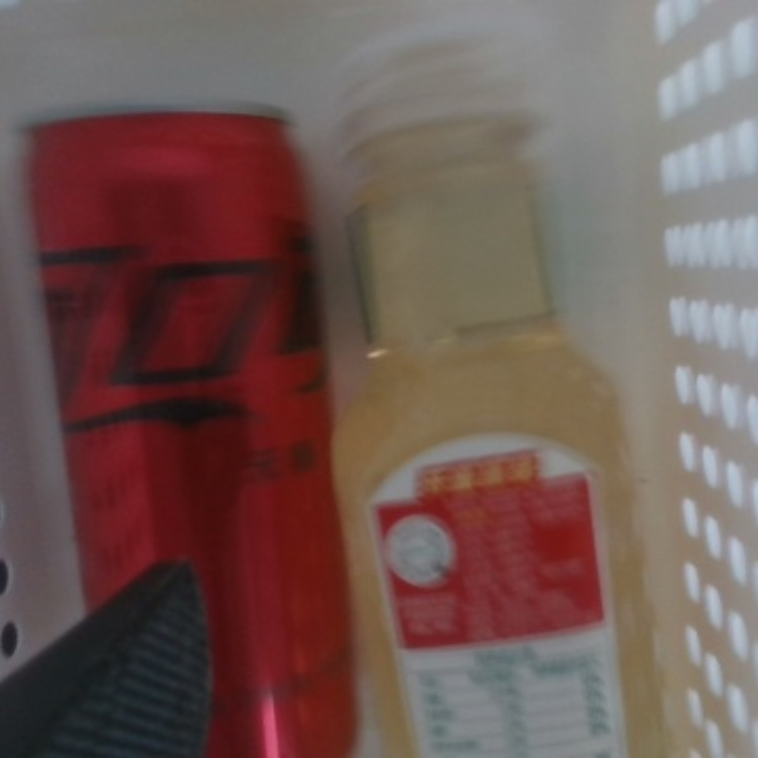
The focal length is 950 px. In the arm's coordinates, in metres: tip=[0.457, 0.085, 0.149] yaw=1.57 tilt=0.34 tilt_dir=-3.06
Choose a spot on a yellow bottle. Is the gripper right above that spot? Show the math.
Yellow bottle: at (483, 525)
Going straight down, the gripper lands at: (511, 525)
Error right in the picture ≈ -0.005 m
Error up in the picture ≈ 0.001 m
Picture right, in the arm's axes = (cos(yaw), sin(yaw)) = (cos(1.57), sin(1.57)) = (0.001, 1.000)
Picture up, in the arm's axes = (-sin(yaw), cos(yaw)) = (-1.000, 0.001)
Move = error right · picture right + error up · picture up = -0.005 · (0.001, 1.000) + 0.001 · (-1.000, 0.001) = (-0.001, -0.005) m
New position = tip + move = (0.457, 0.085) + (-0.001, -0.005) = (0.456, 0.080) m
Distance to move = √((-0.001)² + (-0.005)²) = 0.005 m
Lined up (within 0.02 m)? 0.005 < 0.02, so yes
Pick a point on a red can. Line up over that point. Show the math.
Red can: at (177, 401)
Going straight down, the gripper lands at: (511, 525)
Error right in the picture ≈ -0.059 m
Error up in the picture ≈ 0.026 m
Picture right, in the arm's axes = (cos(yaw), sin(yaw)) = (cos(1.57), sin(1.57)) = (0.001, 1.000)
Picture up, in the arm's axes = (-sin(yaw), cos(yaw)) = (-1.000, 0.001)
Move = error right · picture right + error up · picture up = -0.059 · (0.001, 1.000) + 0.026 · (-1.000, 0.001) = (-0.026, -0.059) m
New position = tip + move = (0.457, 0.085) + (-0.026, -0.059) = (0.431, 0.026) m
Distance to move = √((-0.026)² + (-0.059)²) = 0.064 m
Already lined up (within 0.02 m)? 0.064 ≥ 0.02, so no
